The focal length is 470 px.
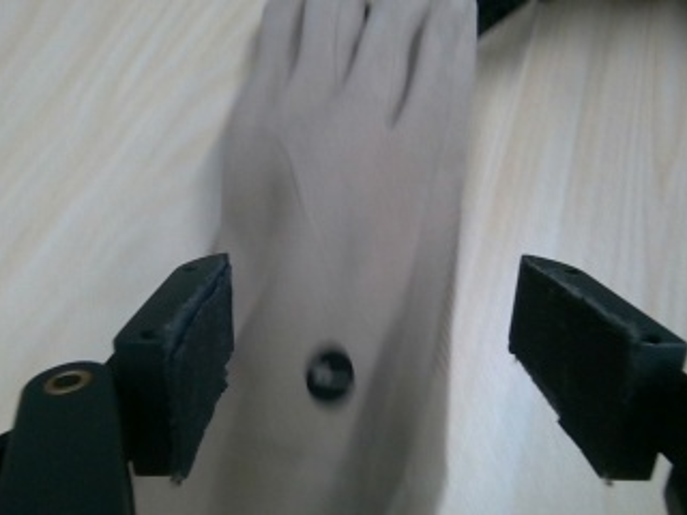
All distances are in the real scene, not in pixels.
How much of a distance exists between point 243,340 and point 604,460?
0.351 feet

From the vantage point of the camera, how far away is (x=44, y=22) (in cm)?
20.4

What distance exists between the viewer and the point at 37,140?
0.586ft

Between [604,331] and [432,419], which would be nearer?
[604,331]

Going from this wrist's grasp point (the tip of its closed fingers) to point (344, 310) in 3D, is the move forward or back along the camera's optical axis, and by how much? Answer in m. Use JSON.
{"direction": "forward", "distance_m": 0.047}

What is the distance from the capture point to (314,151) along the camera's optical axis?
0.184m

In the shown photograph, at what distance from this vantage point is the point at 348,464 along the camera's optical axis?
13.5 centimetres

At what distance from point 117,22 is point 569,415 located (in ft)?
0.768

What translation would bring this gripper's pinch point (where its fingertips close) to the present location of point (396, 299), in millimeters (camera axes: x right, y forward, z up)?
(11, 51, -7)

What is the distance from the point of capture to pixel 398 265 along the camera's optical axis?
170mm

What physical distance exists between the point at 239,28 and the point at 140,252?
0.120m

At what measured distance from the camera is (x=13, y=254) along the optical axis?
0.519 ft

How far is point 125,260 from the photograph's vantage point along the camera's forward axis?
6.37 inches

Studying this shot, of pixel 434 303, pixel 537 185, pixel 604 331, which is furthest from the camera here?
pixel 537 185

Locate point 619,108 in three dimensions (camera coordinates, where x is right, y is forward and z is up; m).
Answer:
(0.128, 0.218, 0.070)

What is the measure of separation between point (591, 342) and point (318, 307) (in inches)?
3.81

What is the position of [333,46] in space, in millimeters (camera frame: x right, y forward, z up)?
(-4, 207, 94)

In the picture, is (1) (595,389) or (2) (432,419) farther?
(2) (432,419)

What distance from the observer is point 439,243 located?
17.6 centimetres

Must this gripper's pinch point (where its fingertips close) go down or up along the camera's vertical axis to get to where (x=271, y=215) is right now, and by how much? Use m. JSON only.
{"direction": "up", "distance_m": 0.023}

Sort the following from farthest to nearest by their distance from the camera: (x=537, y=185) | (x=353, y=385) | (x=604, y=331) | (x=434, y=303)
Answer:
1. (x=537, y=185)
2. (x=434, y=303)
3. (x=353, y=385)
4. (x=604, y=331)

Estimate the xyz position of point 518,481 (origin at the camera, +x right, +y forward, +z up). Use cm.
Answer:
(5.5, 14.6, -7.0)

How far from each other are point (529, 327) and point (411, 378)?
0.063 m

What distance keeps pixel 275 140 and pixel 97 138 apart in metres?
0.071

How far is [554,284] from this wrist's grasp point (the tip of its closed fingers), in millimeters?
42

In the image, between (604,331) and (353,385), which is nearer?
(604,331)

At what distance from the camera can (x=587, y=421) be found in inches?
3.08
